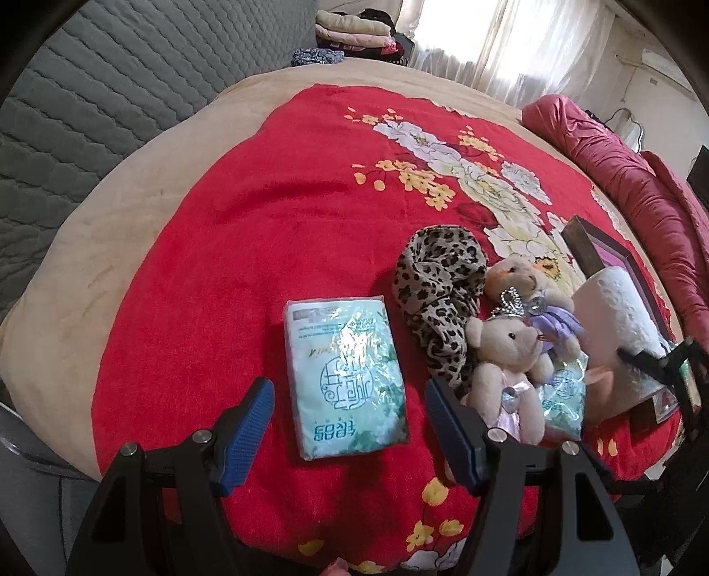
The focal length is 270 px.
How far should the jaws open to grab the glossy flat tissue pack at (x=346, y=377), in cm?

5.2

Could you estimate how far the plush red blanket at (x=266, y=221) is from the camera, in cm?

20.2

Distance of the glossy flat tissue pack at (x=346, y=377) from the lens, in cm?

11.8

